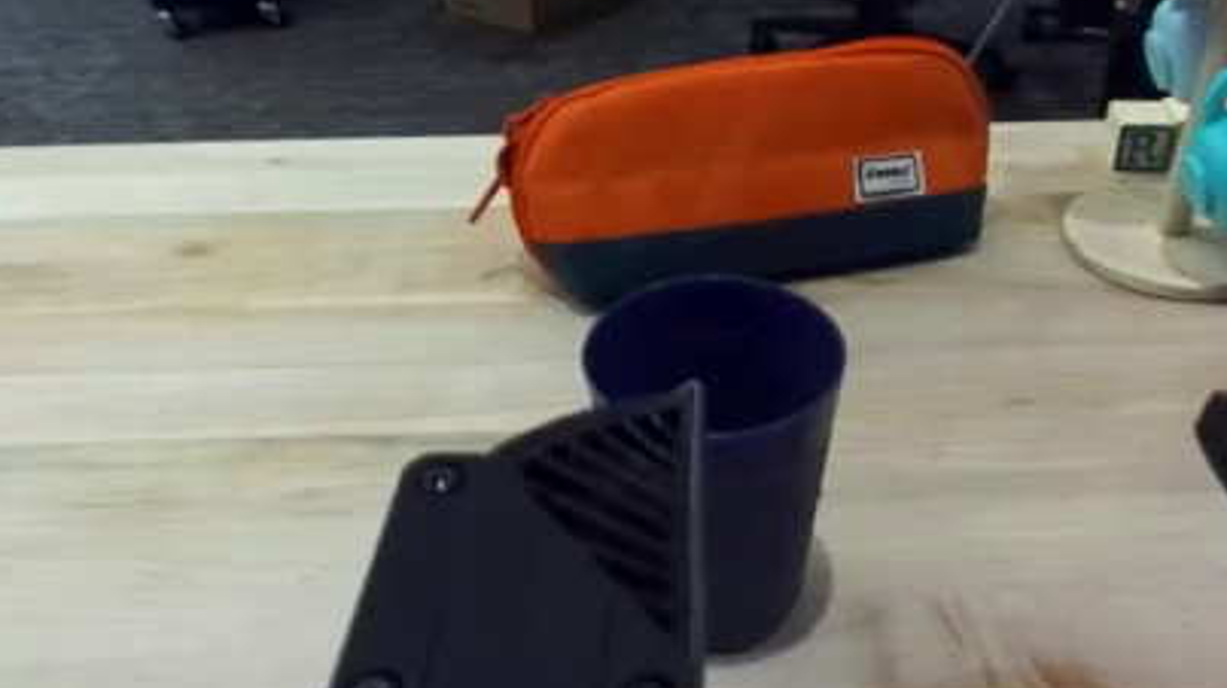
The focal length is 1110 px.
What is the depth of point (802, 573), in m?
0.364
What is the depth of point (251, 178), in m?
0.638
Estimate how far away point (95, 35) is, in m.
3.231
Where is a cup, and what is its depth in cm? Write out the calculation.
Location: (729, 333)
Opposite edges: (677, 281), (806, 560)
Size in pixels = √((806 − 677)² + (560 − 281)²) = 307 px
True size ≈ 9.6 cm
Distance from the camera = focal length × true size ÷ size in pixels = 1110 × 9.6 ÷ 307 = 34.7 cm
